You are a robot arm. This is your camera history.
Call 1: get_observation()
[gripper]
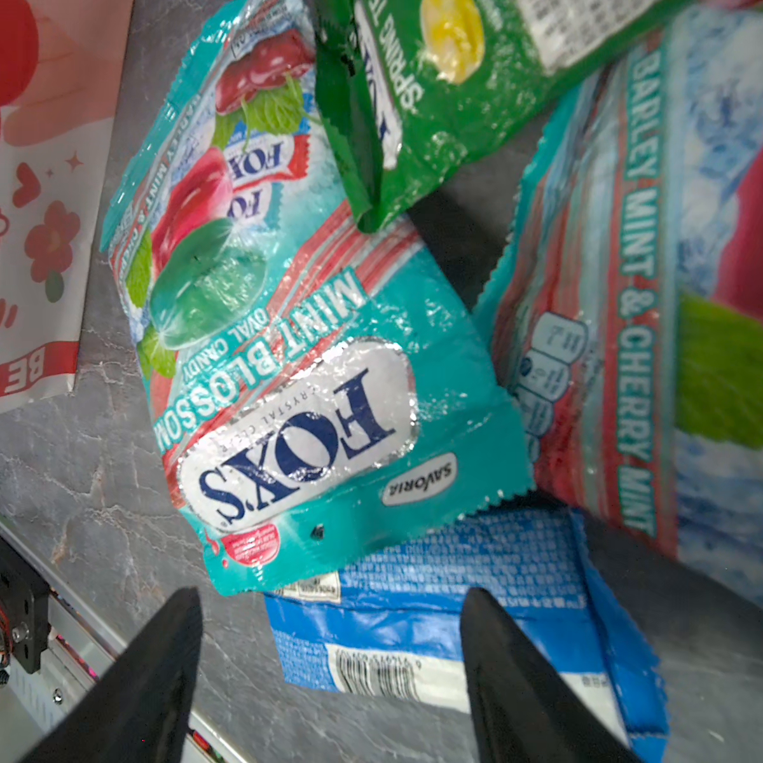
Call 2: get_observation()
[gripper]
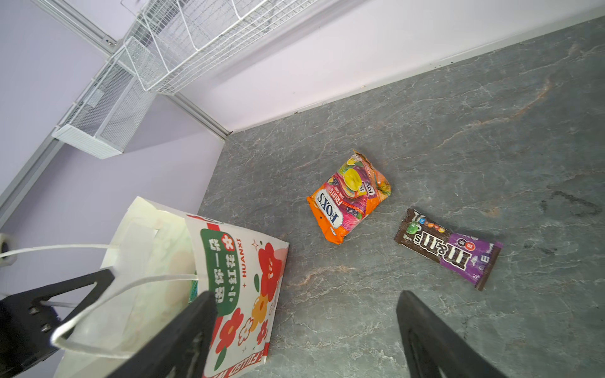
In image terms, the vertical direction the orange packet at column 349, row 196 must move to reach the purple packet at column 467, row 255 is down.
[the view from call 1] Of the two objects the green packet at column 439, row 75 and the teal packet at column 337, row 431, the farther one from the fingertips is the green packet.
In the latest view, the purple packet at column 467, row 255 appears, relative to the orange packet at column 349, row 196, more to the right.
